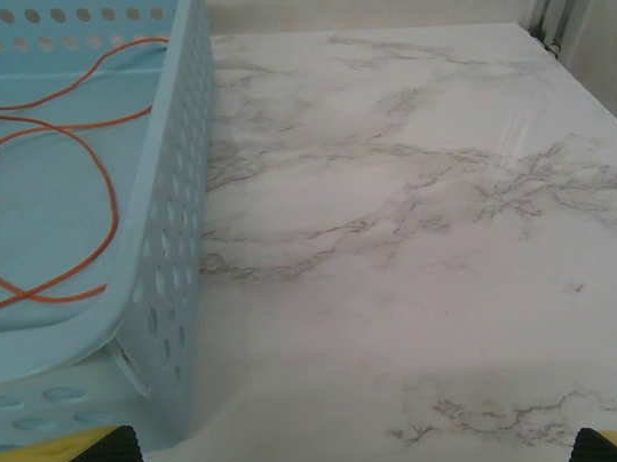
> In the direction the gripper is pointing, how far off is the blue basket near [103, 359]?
0.008 m
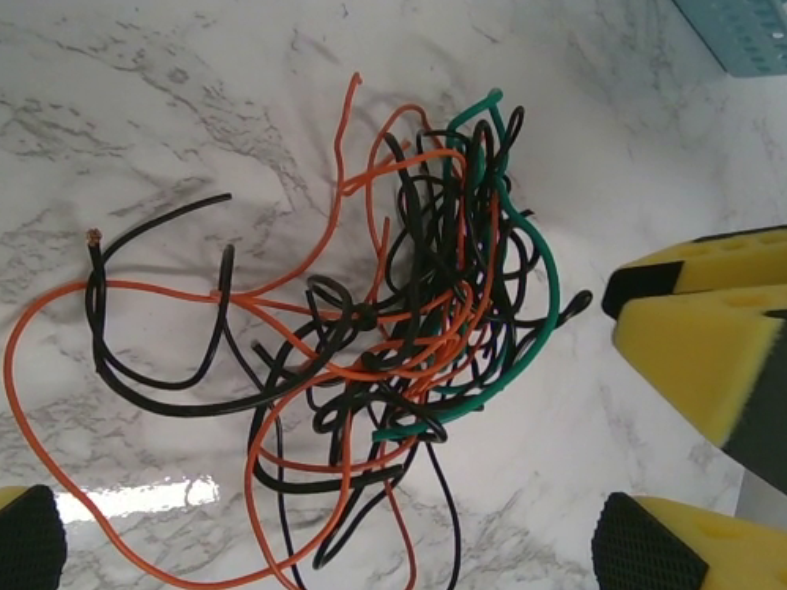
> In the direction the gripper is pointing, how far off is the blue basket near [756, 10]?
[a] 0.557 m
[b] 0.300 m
b
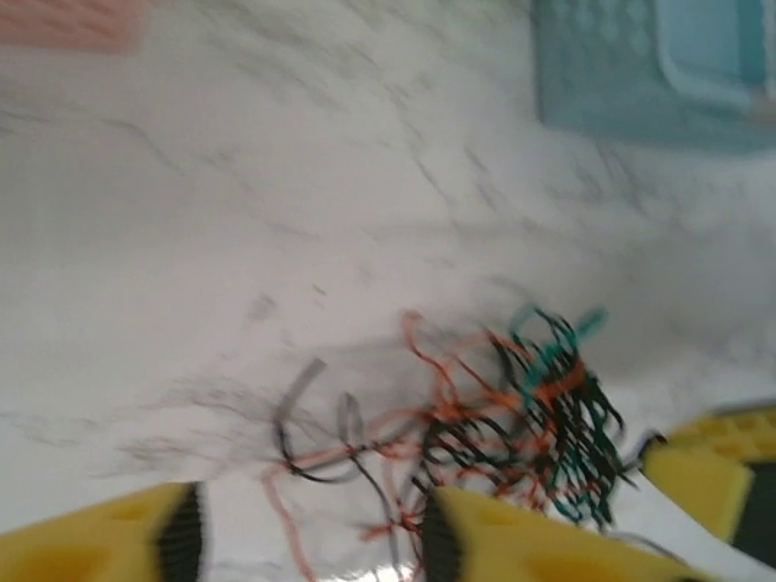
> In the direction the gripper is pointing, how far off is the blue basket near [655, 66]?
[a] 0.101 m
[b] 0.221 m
b
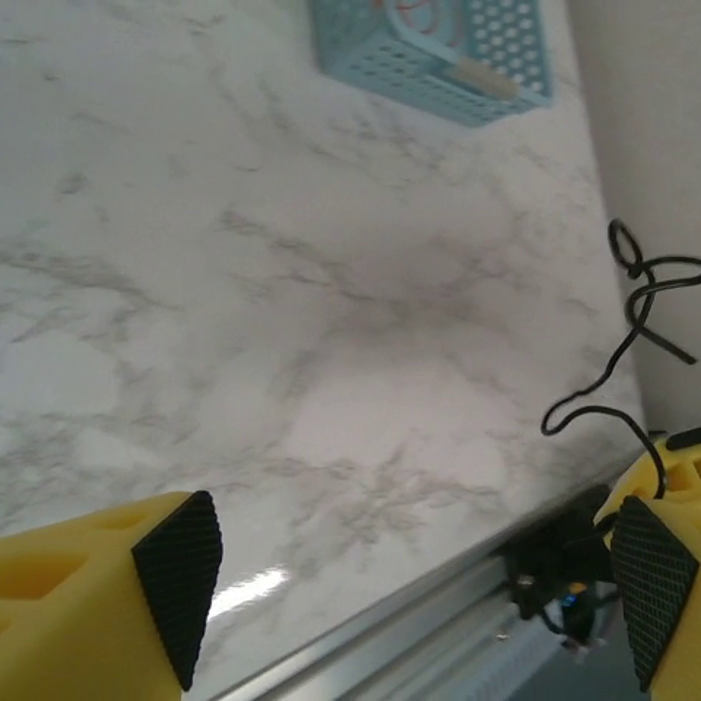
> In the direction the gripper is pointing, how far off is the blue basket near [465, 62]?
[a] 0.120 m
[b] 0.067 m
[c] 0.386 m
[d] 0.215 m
c
